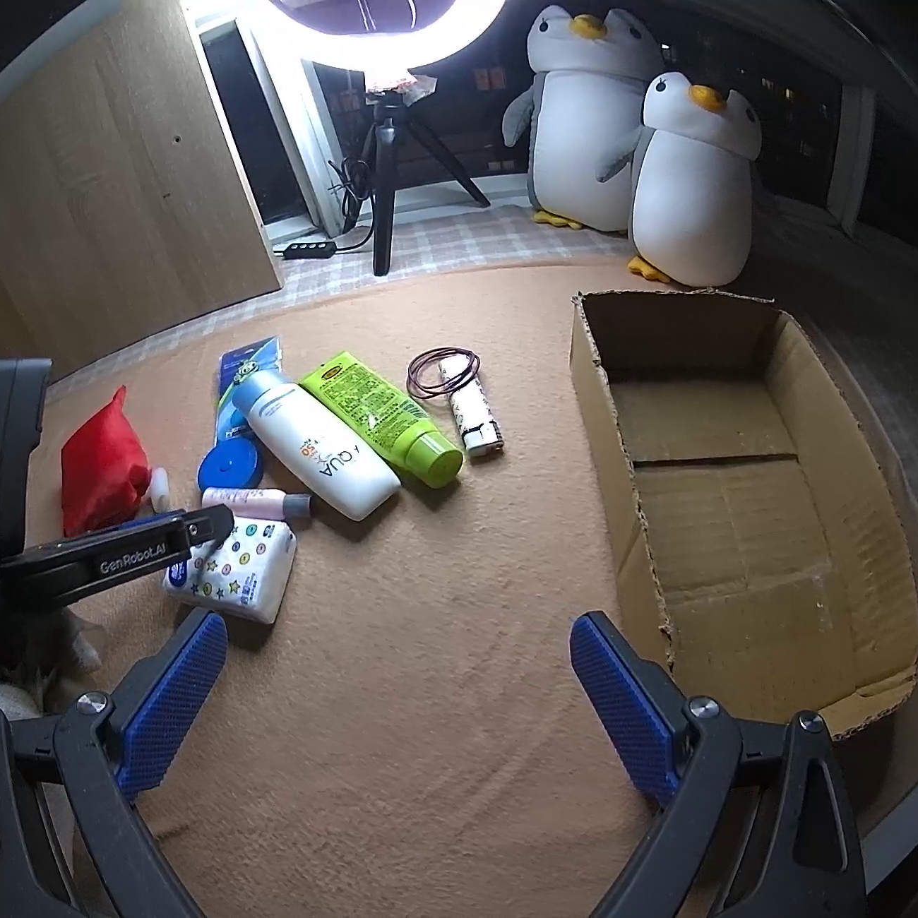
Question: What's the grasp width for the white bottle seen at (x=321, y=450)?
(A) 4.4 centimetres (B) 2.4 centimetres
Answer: A

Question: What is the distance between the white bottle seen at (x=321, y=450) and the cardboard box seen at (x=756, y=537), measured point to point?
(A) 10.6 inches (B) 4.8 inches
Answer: A

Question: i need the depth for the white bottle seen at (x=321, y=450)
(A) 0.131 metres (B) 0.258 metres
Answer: B

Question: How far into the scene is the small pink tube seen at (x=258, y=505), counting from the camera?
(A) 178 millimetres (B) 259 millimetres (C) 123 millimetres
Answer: B

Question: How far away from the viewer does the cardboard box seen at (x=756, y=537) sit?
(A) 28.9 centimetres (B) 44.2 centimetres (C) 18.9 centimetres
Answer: C

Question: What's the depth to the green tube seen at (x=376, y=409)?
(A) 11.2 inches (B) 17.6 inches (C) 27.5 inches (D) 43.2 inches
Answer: A

